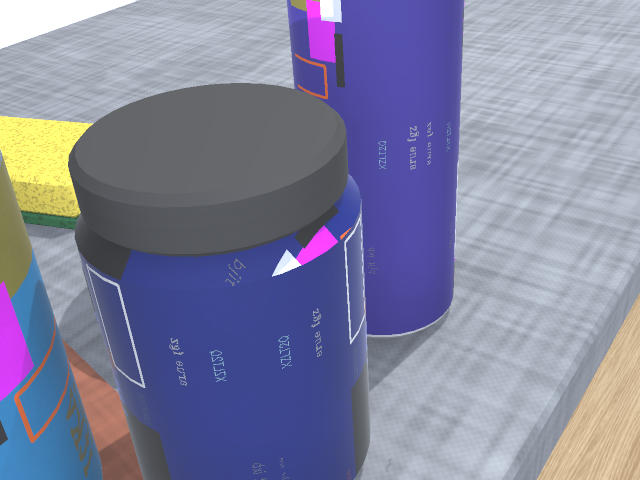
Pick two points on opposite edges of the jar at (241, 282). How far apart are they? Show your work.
True span ≈ 6.5 cm
Edges: (89, 289), (364, 278)
Apparent span = √((364 − 89)² + (289 − 278)²) = 275 px
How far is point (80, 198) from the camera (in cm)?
16.2
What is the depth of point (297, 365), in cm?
17.2
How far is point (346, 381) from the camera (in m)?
0.19
